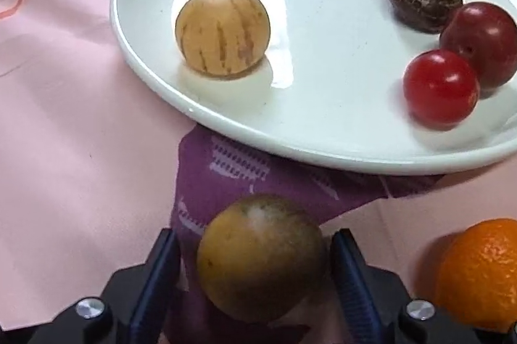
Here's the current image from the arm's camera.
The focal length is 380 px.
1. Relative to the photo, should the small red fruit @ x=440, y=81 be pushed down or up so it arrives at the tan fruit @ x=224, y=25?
up
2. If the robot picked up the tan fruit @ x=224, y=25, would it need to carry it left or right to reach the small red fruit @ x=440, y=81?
right
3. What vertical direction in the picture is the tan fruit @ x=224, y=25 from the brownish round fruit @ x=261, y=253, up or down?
up
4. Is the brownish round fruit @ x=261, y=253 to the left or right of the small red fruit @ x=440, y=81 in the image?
left
